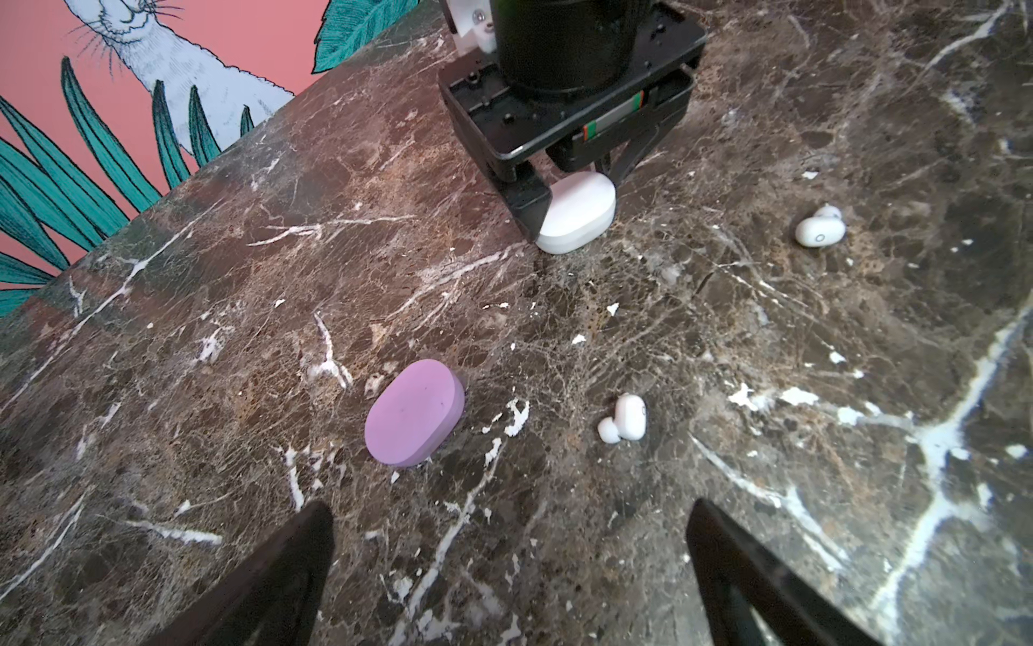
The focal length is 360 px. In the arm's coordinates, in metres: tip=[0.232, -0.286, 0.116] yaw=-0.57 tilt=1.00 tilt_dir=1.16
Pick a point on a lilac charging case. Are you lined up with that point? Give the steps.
Lilac charging case: at (414, 415)
Where the gripper would land, going straight down: (551, 526)
Gap right in the image: about -0.069 m
Gap up in the image: about 0.050 m
Image right, in the arm's axes = (cos(yaw), sin(yaw)) = (cos(-0.57), sin(-0.57)) = (0.842, -0.540)
Image up, in the arm's axes = (-sin(yaw), cos(yaw)) = (0.540, 0.842)
Move = gap right * image right + gap up * image up = -0.069 * (0.842, -0.540) + 0.050 * (0.540, 0.842) = (-0.031, 0.079) m
Goal = tip + move = (0.232, -0.286) + (-0.031, 0.079) = (0.201, -0.207) m
Distance to move = sqrt((-0.031)^2 + 0.079^2) = 0.085 m
Lined up (within 0.02 m)? 0.085 >= 0.02, so no
